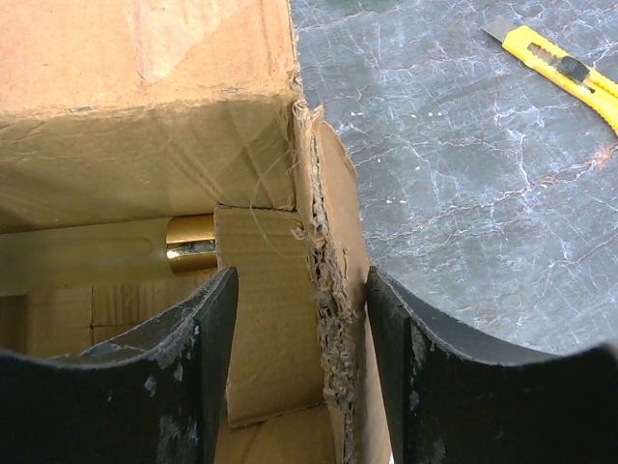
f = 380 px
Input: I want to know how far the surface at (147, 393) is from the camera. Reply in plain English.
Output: In this image, the depth of the surface at (147, 393) is roughly 6.2 centimetres.
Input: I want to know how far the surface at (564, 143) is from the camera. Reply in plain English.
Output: In this image, the depth of the surface at (564, 143) is roughly 29.0 centimetres.
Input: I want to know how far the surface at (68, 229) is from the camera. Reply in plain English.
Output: In this image, the depth of the surface at (68, 229) is roughly 25.4 centimetres.
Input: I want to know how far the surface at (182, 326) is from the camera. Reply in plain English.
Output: In this image, the depth of the surface at (182, 326) is roughly 9.1 centimetres.
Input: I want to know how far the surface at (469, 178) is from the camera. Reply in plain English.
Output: In this image, the depth of the surface at (469, 178) is roughly 28.9 centimetres.
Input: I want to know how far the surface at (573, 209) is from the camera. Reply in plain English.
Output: In this image, the depth of the surface at (573, 209) is roughly 28.5 centimetres.
